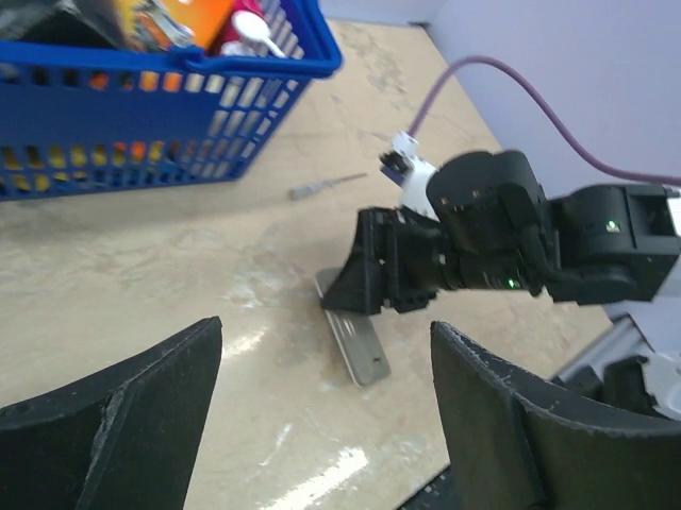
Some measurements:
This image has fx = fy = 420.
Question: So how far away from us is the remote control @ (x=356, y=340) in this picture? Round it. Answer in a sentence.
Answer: Judging by eye, the remote control @ (x=356, y=340) is 44 centimeters from the camera.

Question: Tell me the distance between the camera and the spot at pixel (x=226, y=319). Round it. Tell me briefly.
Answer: The depth of the spot at pixel (x=226, y=319) is 42 centimeters.

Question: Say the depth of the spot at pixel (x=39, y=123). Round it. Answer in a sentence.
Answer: The range from the camera to the spot at pixel (x=39, y=123) is 30 centimeters.

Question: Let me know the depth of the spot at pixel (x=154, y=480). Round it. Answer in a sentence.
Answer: The spot at pixel (x=154, y=480) is at a depth of 9 centimeters.

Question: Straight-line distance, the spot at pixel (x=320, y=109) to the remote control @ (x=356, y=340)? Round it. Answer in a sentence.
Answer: The vector from the spot at pixel (x=320, y=109) to the remote control @ (x=356, y=340) has a length of 37 centimeters.

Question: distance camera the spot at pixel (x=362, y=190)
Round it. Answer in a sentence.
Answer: The photo places the spot at pixel (x=362, y=190) at a depth of 59 centimeters.

